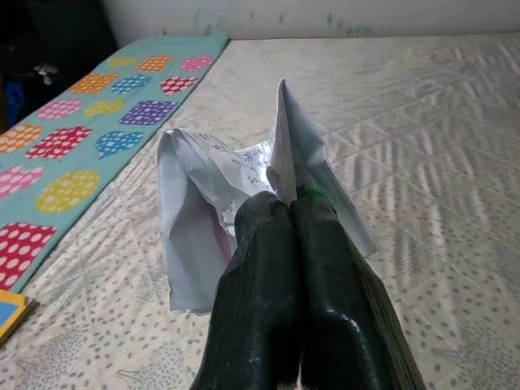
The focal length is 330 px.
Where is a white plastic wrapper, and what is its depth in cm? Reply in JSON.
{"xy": [206, 178], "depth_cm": 11.5}
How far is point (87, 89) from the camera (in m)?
1.103
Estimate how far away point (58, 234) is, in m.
0.622
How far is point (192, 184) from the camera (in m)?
0.119
